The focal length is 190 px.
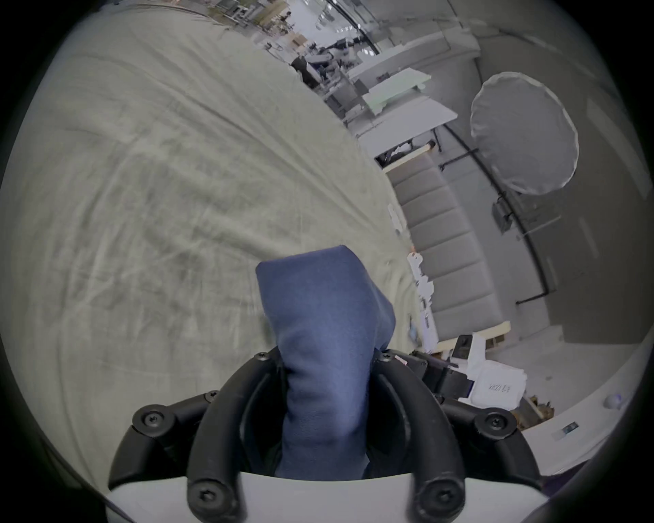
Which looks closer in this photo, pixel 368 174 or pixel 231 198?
pixel 231 198

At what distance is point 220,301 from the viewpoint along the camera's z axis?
0.439 feet

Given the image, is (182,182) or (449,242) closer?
(182,182)

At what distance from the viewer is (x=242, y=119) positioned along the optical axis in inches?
8.78

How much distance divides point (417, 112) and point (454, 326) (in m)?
3.090

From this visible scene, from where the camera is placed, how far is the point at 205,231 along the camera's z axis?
140mm

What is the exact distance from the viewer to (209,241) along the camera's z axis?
14.1cm

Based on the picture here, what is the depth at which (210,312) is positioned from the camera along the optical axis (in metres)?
0.125

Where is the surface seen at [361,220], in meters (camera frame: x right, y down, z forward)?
(0.087, -0.107, 0.479)

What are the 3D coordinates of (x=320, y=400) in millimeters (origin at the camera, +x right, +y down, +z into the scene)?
(-3, 61, 71)

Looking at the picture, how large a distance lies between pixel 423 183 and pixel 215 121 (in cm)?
110.6

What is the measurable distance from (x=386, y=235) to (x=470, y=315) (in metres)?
0.574

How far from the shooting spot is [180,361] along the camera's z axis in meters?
0.094

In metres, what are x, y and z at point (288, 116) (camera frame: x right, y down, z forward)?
(-0.091, -0.342, 0.365)

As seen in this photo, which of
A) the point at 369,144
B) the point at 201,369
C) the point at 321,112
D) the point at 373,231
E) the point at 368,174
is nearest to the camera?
the point at 201,369

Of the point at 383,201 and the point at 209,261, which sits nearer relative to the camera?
the point at 209,261

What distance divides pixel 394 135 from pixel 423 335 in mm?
2796

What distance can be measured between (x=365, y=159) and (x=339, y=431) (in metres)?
1.141

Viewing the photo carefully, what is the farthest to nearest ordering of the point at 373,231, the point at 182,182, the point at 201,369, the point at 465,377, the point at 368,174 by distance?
the point at 368,174 → the point at 373,231 → the point at 465,377 → the point at 182,182 → the point at 201,369

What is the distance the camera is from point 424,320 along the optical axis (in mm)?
682

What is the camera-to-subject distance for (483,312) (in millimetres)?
679

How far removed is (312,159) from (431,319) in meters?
0.805

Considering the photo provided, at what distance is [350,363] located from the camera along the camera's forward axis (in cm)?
7.9
